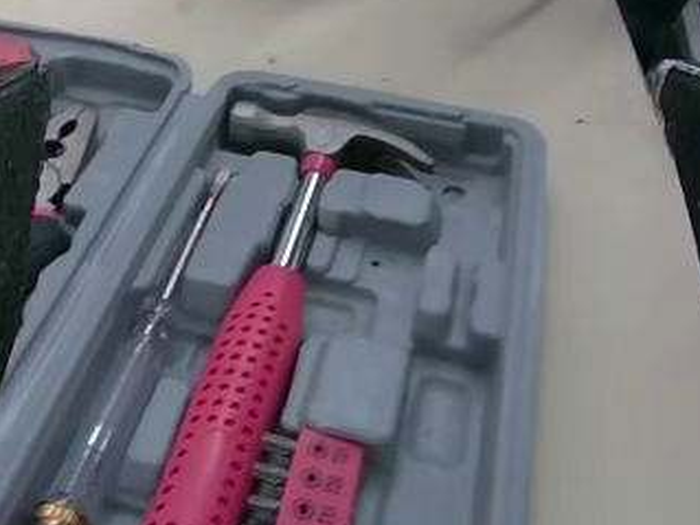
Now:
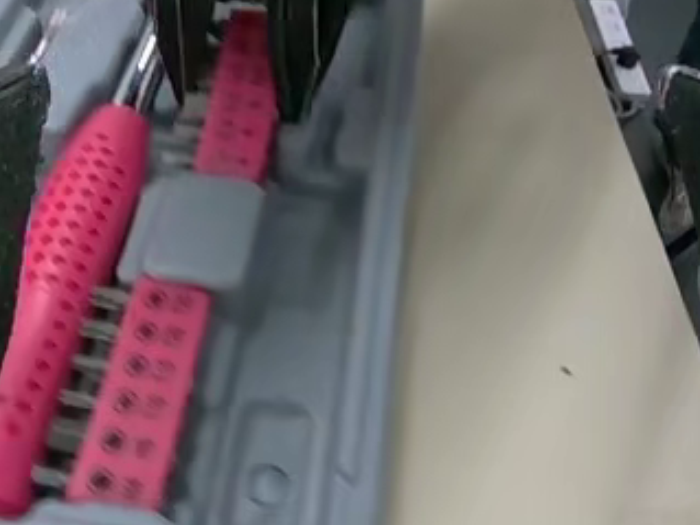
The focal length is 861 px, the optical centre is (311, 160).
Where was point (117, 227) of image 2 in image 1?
[281, 378]
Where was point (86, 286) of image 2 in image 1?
[258, 432]
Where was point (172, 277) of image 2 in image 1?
[331, 429]
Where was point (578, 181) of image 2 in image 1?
[689, 352]
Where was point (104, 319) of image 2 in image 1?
[271, 462]
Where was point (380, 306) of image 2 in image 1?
[513, 468]
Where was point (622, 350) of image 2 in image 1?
out of view
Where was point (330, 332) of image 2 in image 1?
[466, 488]
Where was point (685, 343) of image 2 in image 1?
out of view
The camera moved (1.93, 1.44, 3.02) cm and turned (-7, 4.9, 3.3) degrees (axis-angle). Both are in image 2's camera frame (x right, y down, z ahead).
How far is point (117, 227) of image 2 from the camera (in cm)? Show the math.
In image 1: (281, 378)
Lens distortion: small
Without the rotation = (281, 378) rotated by (7, -4.9, -3.3) degrees = (218, 273)
Shift in x = 218 − 117 = 101 px
Pixels from centre = 218 − 311 = -93 px
Depth = (focal length × move right − pixels from centre × move ahead) / shift = (861 × 1.93 − (-93) × 3.02) / 101 = (1661.73 − (-280.86)) / 101 = 1942.59 / 101 = 19.2 cm
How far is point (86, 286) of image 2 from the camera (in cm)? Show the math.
In image 1: (258, 432)
Lens distortion: small
Without the rotation = (258, 432) rotated by (7, -4.9, -3.3) degrees = (199, 326)
Shift in x = 199 − 86 = 113 px
Pixels from centre = 199 − 311 = -112 px
Depth = (focal length × move right − pixels from centre × move ahead) / shift = (861 × 1.93 − (-112) × 3.02) / 113 = (1661.73 − (-338.24)) / 113 = 1999.97 / 113 = 17.7 cm
